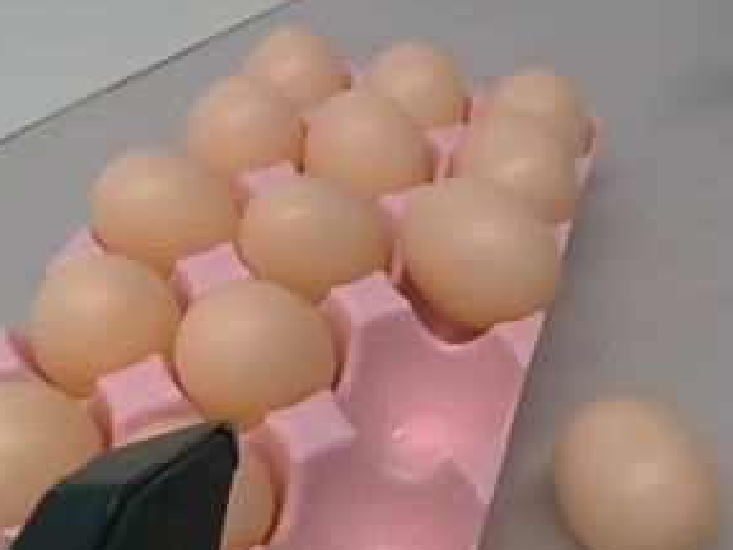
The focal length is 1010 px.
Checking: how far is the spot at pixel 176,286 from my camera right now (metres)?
Estimated at 0.281 metres.
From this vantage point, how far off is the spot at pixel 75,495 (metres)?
Depth: 0.078 metres.
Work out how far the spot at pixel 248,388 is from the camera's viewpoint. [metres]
Somewhere near 0.237 metres.
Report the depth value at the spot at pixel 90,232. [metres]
0.297 metres.
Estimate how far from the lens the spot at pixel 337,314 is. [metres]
Close to 0.265 metres.
